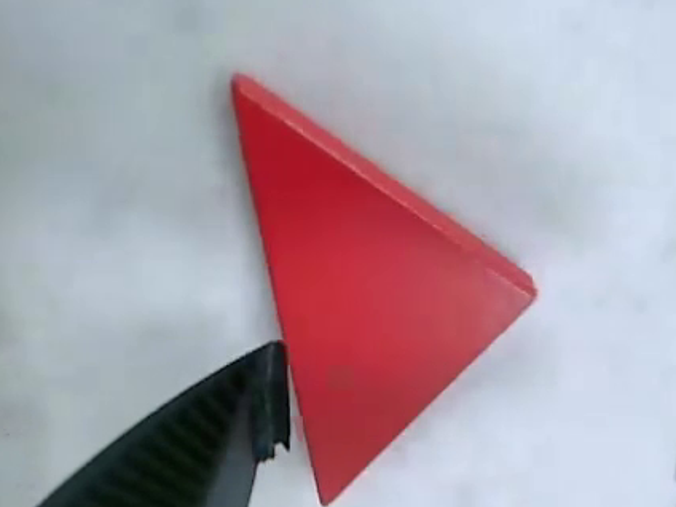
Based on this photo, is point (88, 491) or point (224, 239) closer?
point (88, 491)

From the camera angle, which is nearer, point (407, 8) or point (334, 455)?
point (407, 8)

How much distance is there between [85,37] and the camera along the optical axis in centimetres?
12.2

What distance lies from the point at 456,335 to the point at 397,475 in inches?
1.79

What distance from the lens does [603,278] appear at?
0.451ft

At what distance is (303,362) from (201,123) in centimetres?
4.9

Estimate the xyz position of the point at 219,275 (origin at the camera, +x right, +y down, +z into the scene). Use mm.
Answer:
(-23, 4, 140)

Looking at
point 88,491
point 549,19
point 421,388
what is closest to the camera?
point 88,491

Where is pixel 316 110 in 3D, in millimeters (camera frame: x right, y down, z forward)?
(-4, -25, 126)

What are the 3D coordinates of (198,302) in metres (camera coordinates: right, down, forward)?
(-0.028, 0.010, 0.143)

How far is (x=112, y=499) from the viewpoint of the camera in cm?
8.9

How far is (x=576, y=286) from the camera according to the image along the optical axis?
0.14 meters

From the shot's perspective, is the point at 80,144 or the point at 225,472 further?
the point at 80,144

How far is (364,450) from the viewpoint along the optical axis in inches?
5.77

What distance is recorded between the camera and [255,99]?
119 millimetres

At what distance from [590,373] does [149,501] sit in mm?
94

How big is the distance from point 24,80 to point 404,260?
7.4cm

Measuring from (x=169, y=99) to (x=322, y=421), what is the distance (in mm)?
69

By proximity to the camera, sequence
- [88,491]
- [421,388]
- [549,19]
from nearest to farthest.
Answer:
[88,491], [549,19], [421,388]

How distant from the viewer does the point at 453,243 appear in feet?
0.41

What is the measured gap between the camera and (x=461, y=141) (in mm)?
127

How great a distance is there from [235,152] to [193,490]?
0.06 meters

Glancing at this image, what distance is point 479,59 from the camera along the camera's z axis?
4.76 inches
